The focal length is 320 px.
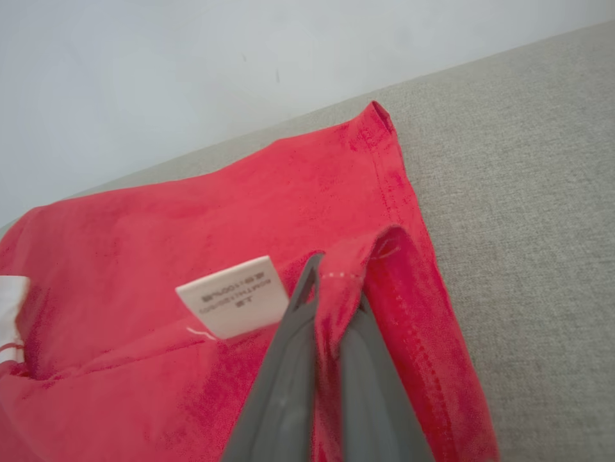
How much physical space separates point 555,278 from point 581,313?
16 mm

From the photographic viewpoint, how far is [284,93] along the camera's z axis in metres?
0.49

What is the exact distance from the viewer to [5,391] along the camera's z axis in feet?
0.62

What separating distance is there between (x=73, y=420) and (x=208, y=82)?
46.4 centimetres

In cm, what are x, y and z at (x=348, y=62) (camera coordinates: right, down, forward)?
(5.9, -23.3, 44.8)

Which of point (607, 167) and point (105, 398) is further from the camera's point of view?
point (105, 398)

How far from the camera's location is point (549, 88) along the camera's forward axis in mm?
200

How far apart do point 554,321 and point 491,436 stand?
49 mm

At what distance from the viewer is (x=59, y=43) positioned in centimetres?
48.8

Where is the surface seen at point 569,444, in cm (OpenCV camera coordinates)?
(8.2, 6.7, 8.3)

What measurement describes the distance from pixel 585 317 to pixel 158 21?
0.55 m

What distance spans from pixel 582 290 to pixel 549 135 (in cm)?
10.3

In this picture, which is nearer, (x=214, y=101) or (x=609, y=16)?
(x=609, y=16)

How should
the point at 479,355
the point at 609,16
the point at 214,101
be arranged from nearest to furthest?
the point at 479,355 → the point at 609,16 → the point at 214,101

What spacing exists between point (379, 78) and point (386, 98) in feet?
0.65

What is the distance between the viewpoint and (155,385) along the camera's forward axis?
15.5 cm

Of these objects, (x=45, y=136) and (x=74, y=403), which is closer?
(x=74, y=403)

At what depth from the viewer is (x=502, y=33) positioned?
0.39 m

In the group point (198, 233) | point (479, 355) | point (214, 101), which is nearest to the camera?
point (479, 355)

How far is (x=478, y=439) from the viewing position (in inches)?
3.62

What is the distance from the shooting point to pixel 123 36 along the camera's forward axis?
0.47m

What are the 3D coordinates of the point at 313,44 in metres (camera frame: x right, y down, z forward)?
(0.010, -0.250, 0.440)

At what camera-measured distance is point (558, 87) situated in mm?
195
